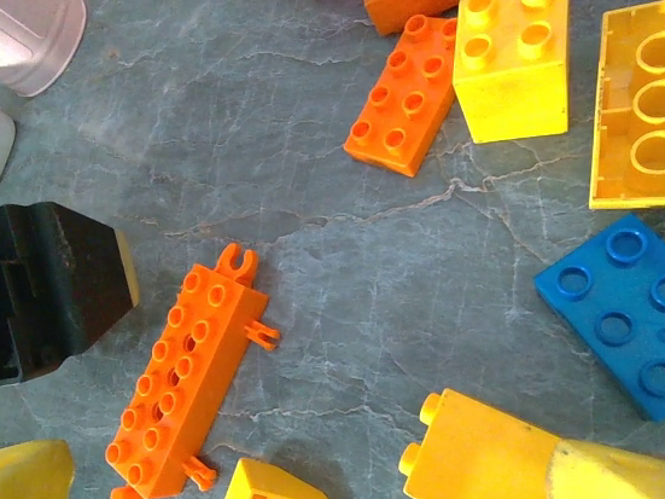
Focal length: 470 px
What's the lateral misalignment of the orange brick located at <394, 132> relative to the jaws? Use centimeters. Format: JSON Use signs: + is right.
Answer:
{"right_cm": 3.2}
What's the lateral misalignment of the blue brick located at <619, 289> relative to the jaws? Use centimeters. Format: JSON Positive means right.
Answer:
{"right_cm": 8.4}
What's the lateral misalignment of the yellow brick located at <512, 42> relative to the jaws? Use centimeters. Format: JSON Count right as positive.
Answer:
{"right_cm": 6.0}
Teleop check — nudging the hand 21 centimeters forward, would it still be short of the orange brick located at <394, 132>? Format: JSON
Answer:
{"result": false}
